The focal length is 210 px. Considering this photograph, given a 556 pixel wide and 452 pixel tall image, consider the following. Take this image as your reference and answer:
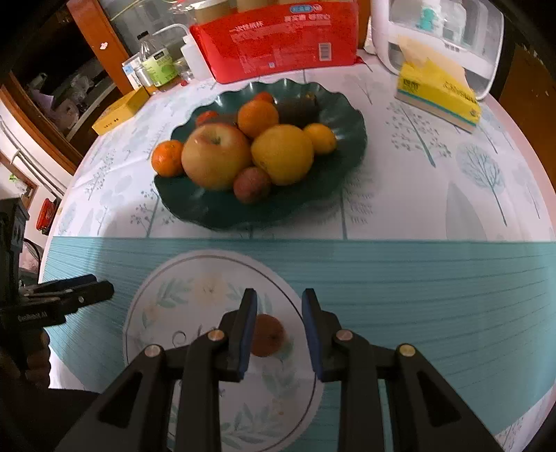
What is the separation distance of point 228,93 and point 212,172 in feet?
0.601

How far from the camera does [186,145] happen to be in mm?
160

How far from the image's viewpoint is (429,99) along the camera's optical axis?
0.192 meters

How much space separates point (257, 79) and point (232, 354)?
1.357ft

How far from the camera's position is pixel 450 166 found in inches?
6.86

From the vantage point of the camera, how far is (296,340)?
0.145 meters

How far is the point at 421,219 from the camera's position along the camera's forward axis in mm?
160

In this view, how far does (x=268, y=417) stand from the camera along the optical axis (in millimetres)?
122

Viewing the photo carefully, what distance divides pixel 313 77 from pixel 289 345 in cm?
38.5

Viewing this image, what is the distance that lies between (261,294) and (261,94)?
0.241 meters

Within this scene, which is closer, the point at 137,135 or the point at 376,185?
the point at 376,185

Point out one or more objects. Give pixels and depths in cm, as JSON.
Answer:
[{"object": "small reddish-brown round fruit", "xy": [266, 334], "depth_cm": 12.8}, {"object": "dark green scalloped plate", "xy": [351, 153], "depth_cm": 17.7}]

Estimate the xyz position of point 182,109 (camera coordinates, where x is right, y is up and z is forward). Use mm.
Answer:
(-181, 246, 316)

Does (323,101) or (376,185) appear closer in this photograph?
(376,185)

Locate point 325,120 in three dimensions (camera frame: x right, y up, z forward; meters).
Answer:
(0.055, 0.140, 0.218)

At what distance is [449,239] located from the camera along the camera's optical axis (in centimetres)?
14.8

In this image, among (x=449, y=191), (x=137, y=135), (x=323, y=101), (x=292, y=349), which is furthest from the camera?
(x=137, y=135)

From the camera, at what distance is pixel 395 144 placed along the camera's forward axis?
19.7 cm
